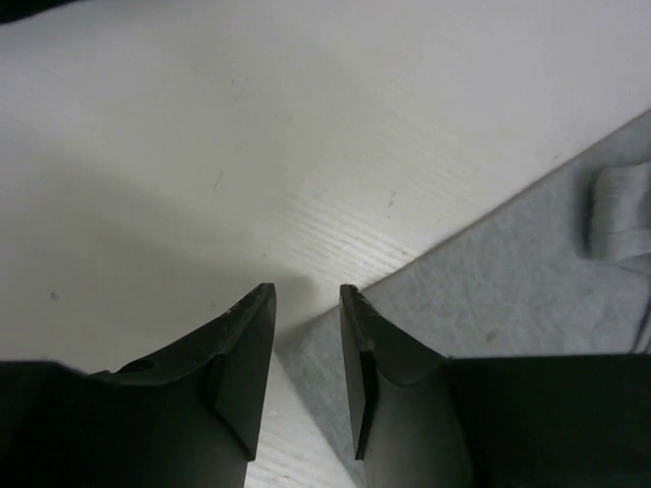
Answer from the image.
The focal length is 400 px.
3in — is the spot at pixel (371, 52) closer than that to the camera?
no

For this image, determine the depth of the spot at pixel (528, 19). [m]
0.200

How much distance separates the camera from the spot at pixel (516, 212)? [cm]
20.1

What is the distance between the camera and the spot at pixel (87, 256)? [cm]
15.5

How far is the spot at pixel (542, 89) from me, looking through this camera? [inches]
8.0

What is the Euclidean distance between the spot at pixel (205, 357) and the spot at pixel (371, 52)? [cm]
15.8

